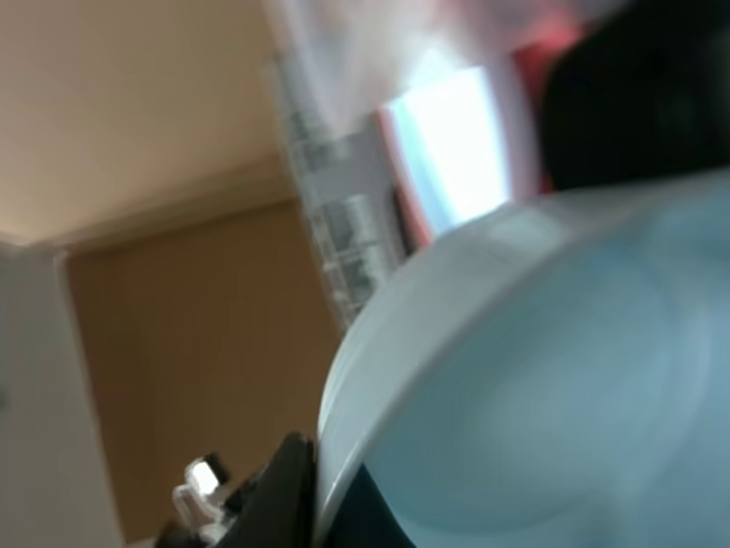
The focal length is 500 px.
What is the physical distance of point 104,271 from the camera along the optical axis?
1055mm

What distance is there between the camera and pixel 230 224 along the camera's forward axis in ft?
3.559

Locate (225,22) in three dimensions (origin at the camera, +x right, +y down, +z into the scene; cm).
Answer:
(-16.4, -29.6, 56.2)

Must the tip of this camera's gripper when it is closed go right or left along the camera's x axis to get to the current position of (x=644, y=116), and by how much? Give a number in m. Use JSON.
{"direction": "right", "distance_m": 0.095}

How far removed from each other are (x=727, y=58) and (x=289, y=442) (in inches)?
5.83

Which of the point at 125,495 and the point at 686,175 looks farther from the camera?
the point at 125,495

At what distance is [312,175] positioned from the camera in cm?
48.1

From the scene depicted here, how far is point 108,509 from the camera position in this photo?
1038 millimetres

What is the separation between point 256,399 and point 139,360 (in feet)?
0.905

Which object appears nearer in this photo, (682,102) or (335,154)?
(682,102)

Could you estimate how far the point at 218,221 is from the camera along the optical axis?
1083mm

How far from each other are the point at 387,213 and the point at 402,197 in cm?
2.2

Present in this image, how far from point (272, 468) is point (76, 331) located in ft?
3.800

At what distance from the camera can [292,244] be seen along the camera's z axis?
1.092 meters

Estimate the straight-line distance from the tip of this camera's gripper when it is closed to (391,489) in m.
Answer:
0.046

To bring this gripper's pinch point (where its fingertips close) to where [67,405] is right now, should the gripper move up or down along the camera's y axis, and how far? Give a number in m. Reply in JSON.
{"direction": "down", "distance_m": 0.245}

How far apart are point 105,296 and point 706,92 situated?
3.723 ft

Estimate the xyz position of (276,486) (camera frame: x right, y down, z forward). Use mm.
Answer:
(-13, 30, 68)

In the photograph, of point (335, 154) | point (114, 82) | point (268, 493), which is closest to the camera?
point (268, 493)

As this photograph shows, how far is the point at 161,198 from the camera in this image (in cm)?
94.9

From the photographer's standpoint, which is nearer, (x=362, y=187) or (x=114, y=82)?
(x=362, y=187)

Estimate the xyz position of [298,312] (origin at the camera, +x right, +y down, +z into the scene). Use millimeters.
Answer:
(-148, 86, 1085)

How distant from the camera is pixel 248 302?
3.538 feet

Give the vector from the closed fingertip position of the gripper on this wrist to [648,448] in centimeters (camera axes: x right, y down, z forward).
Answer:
(9.3, 1.7, 6.0)

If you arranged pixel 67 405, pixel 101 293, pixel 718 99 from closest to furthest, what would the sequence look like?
pixel 718 99
pixel 67 405
pixel 101 293

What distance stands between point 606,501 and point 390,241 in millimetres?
346

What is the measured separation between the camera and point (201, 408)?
3.467 feet
